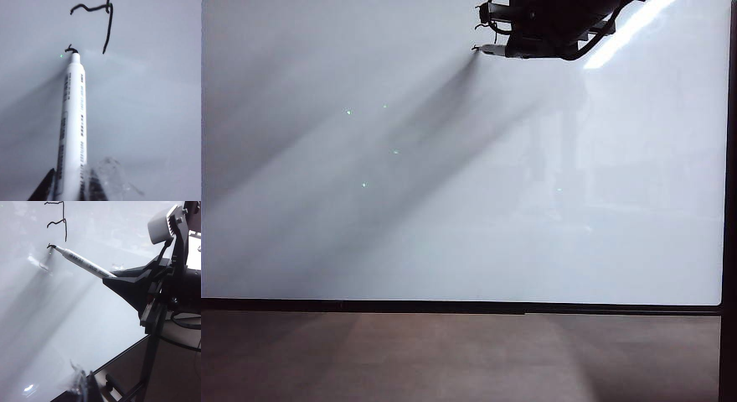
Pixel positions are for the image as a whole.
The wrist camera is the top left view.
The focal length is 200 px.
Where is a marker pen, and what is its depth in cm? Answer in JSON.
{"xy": [72, 126], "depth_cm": 10.6}
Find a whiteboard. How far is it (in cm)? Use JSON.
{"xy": [177, 113], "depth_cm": 15.1}
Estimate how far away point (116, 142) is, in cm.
18.5
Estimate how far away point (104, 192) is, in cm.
8.4
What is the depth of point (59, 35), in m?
0.162
